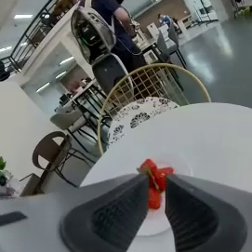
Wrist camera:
Q: How far apart, point to point, are the spot at (207, 151) and the spot at (243, 46)? Report lengths in feet. Leave out the unit.
A: 7.8
Q: i need the depth for the spot at (243, 31)
Report lengths in feet. Leave out the unit.
A: 5.4
Q: From the camera's point of view, is the spot at (207, 151) or the spot at (48, 141) farther away?
A: spot at (48, 141)
Q: Guess how far the spot at (36, 40) is from the lens. Report lengths in feet. Leave out the unit.
A: 14.1
Q: Quick one: depth of the spot at (243, 46)? Report lengths in feet. Leave out the unit.
A: 4.7
